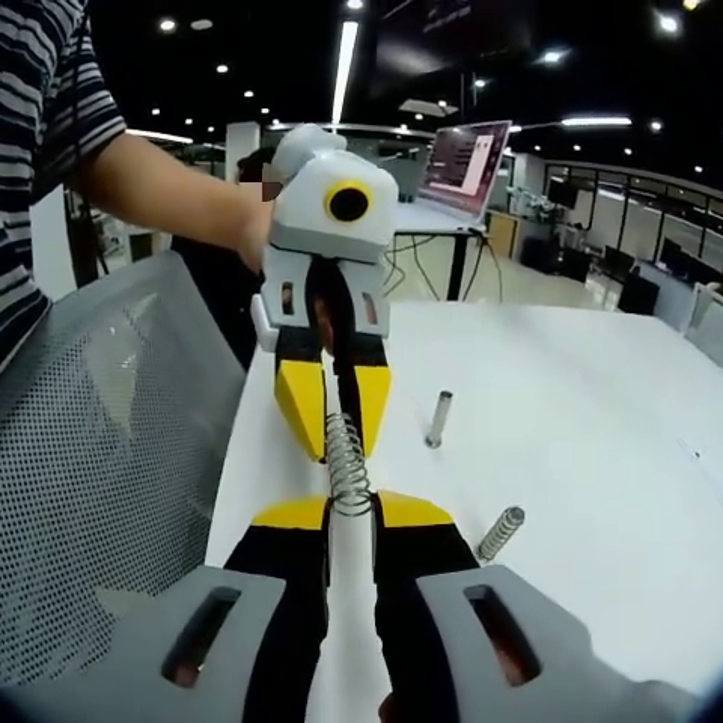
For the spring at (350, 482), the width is 0.6 inches.
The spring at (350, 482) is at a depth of 4.9 inches.
